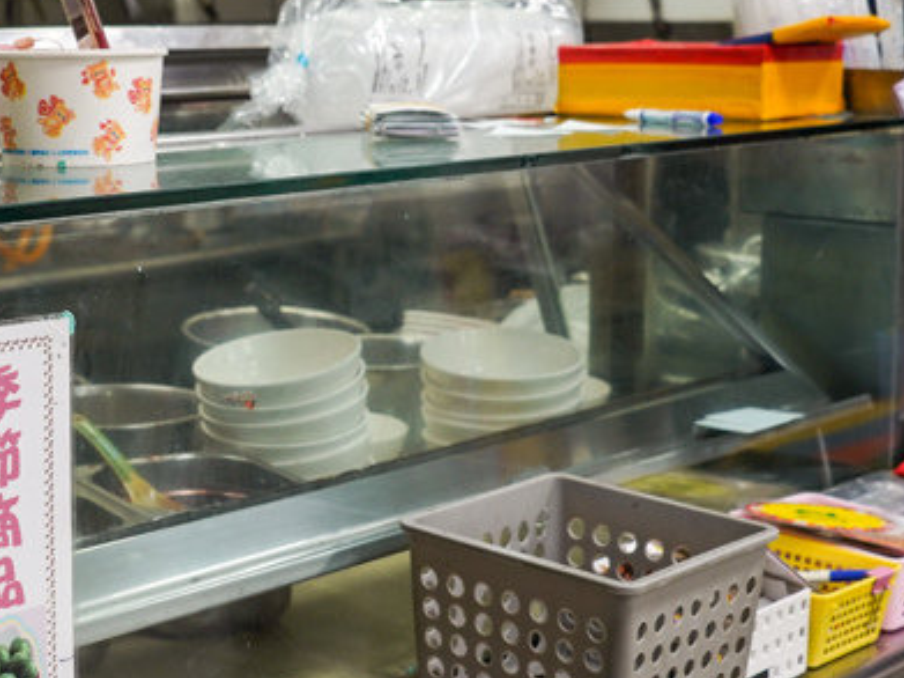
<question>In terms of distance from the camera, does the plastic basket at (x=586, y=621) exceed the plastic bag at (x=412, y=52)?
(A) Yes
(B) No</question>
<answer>(B)</answer>
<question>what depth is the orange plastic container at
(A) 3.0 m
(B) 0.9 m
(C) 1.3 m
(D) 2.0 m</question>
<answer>(D)</answer>
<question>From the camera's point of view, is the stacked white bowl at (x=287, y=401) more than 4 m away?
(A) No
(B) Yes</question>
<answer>(A)</answer>
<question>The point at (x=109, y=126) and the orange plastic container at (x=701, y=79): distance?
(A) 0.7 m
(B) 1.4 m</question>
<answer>(A)</answer>
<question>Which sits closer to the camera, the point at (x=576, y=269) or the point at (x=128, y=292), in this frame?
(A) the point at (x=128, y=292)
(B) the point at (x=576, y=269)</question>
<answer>(A)</answer>
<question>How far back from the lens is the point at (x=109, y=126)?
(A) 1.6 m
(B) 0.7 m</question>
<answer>(A)</answer>
